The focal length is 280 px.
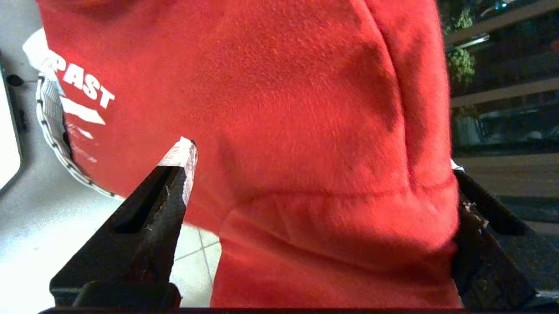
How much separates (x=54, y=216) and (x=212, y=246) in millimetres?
387

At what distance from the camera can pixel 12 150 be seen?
1.675ft

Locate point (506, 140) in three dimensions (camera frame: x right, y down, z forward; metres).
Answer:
(0.472, -0.034, 0.589)

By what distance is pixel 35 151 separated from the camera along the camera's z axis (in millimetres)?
574

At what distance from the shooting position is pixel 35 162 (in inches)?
22.61

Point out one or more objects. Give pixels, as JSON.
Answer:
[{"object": "raised sleeve", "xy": [321, 159]}]

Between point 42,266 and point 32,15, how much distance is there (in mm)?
586

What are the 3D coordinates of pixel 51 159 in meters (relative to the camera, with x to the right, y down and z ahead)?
(-0.489, 0.006, 0.593)

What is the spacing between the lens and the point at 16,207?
55.8 centimetres

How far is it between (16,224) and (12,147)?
0.540 feet

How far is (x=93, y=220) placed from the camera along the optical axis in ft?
2.10

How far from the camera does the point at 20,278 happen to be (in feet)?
1.86

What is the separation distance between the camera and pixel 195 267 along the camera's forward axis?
2.643 feet

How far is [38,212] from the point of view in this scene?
57.9 cm
